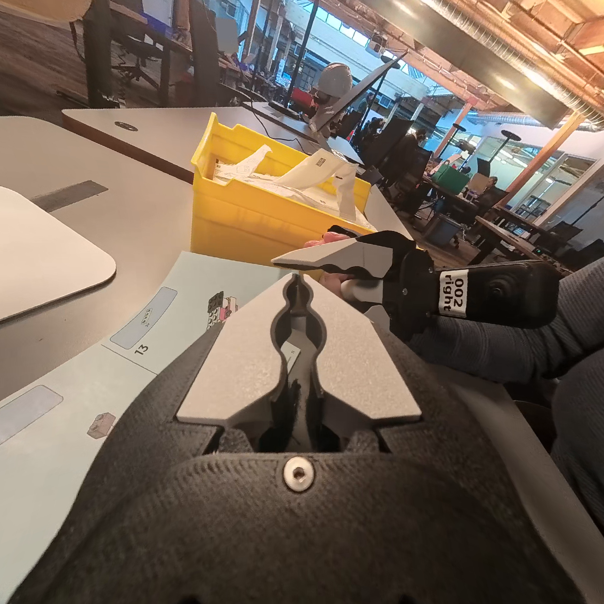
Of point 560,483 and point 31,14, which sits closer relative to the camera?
point 31,14

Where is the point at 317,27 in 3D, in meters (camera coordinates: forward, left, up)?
(4.666, -0.293, 5.048)

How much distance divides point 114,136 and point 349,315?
519 mm

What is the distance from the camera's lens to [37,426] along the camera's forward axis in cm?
12.8

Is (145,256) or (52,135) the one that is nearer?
(145,256)

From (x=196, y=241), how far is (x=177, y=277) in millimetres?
52

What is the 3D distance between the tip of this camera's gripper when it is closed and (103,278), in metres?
0.17

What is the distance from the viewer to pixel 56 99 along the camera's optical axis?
2.07 meters

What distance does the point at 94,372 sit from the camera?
15.8 centimetres

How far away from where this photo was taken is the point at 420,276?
22.0 cm

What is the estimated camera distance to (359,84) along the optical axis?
2.842 feet

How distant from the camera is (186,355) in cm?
8.2

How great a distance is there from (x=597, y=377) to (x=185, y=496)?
1.263 ft

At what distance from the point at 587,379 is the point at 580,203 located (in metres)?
6.55

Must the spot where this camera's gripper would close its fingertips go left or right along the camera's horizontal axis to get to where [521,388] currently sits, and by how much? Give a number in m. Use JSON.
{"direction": "right", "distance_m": 0.430}

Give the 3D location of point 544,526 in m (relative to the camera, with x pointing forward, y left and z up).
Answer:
(0.213, -0.204, -0.189)

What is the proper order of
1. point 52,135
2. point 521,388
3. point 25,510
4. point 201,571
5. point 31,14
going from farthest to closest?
point 521,388 → point 52,135 → point 31,14 → point 25,510 → point 201,571

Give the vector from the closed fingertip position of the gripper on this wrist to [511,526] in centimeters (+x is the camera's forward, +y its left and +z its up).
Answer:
(-10.5, -3.8, -5.7)

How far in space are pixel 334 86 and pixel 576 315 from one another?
1.94 metres

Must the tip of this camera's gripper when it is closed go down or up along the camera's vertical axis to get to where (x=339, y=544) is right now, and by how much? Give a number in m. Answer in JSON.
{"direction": "down", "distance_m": 0.055}

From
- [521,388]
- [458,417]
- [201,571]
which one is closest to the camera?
[201,571]

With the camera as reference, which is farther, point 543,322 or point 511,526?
point 543,322

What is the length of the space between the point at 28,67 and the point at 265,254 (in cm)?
379.9

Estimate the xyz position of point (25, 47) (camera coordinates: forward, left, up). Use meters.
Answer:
(2.652, 2.899, 2.659)

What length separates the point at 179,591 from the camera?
37 mm

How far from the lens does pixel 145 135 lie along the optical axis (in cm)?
47.0

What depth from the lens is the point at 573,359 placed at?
0.30m
